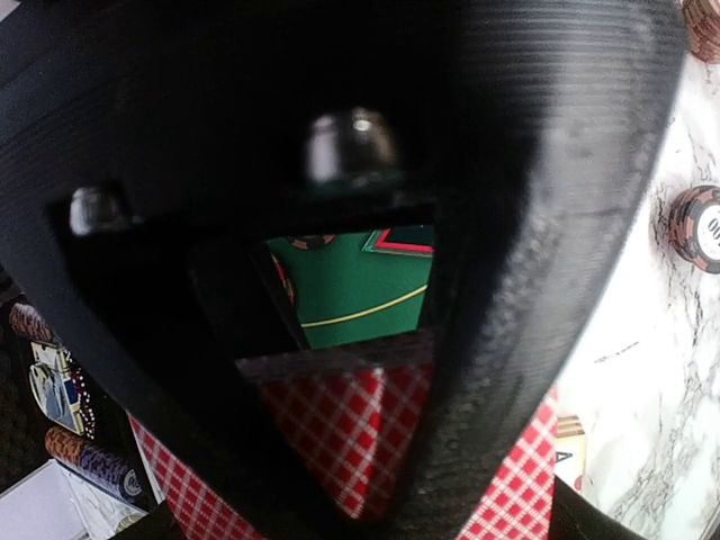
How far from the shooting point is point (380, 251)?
0.19m

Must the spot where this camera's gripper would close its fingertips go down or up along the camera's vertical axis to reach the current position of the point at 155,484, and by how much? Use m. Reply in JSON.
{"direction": "down", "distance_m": 0.111}

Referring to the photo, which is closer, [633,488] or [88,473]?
[633,488]

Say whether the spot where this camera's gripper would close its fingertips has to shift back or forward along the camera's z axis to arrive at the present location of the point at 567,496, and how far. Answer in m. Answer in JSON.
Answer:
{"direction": "back", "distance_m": 0.030}

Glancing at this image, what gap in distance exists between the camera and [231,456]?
0.04 metres

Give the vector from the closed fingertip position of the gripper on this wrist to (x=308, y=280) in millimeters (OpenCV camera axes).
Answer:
(-33, -52, 114)

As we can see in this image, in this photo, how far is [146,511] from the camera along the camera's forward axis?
254 mm

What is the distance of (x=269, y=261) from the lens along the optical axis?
71 millimetres

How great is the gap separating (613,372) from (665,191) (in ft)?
0.33

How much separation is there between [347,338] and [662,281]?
0.17 meters

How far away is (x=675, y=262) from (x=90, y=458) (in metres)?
0.47

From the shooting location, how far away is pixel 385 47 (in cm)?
2.3

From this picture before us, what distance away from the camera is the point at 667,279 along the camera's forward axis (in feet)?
0.51

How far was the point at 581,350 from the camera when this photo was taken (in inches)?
6.84

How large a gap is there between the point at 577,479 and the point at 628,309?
0.10 m

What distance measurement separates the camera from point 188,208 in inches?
1.10

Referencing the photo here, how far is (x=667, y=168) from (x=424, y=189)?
7.75 inches

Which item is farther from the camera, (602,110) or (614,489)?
(614,489)

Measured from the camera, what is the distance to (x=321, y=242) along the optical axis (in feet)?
0.66

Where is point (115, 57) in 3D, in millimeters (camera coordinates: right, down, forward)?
(-21, -18, 23)

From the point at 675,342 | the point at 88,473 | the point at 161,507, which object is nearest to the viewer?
the point at 161,507

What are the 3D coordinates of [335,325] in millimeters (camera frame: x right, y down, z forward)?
(-17, 26, 207)

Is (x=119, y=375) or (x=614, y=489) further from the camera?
(x=614, y=489)

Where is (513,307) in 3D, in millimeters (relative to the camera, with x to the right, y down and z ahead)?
(12, 2, 29)

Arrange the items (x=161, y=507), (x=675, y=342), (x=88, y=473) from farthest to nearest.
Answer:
(x=88, y=473)
(x=675, y=342)
(x=161, y=507)

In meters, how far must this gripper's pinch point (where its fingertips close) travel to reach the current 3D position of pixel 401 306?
0.11
